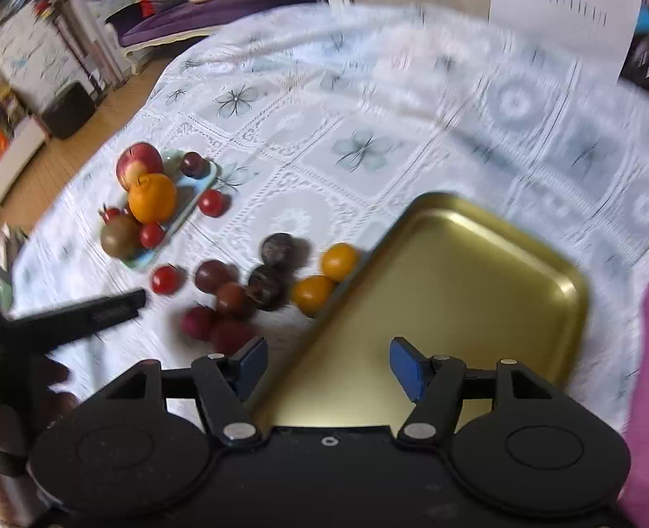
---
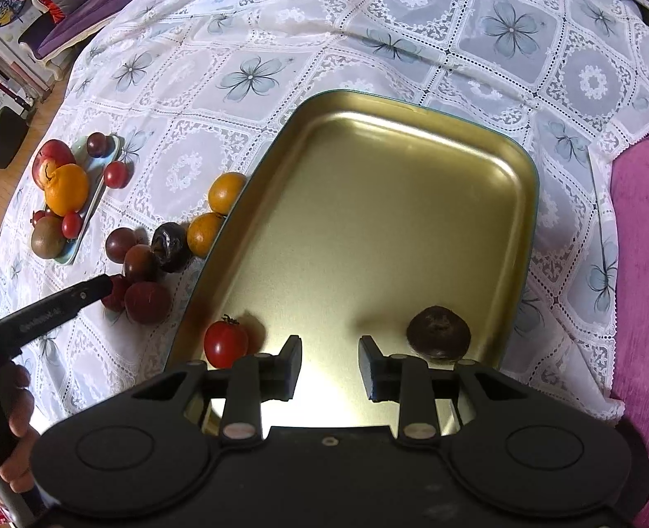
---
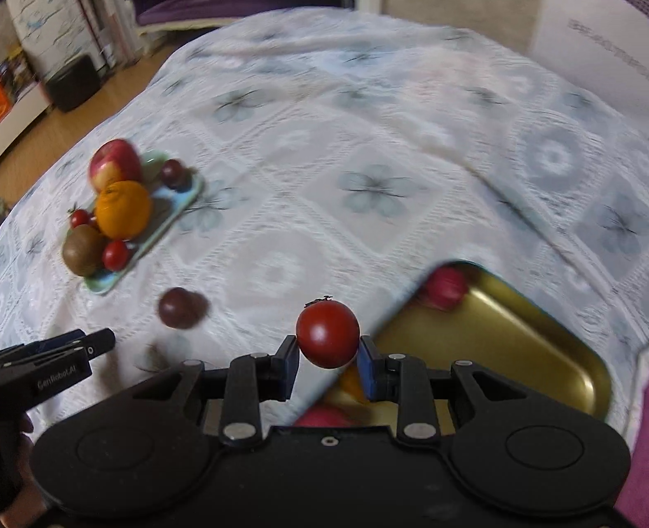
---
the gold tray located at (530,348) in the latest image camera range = 22.1 cm
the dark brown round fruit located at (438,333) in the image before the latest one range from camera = 18.0 cm
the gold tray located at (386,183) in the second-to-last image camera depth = 24.6 cm
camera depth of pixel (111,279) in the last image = 28.9 cm
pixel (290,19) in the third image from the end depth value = 59.7 cm
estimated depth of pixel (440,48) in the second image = 29.4 cm
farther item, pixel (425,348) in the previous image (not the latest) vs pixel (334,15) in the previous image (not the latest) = pixel (334,15) in the previous image (not the latest)
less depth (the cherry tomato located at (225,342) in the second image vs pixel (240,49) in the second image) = the cherry tomato located at (225,342) in the second image
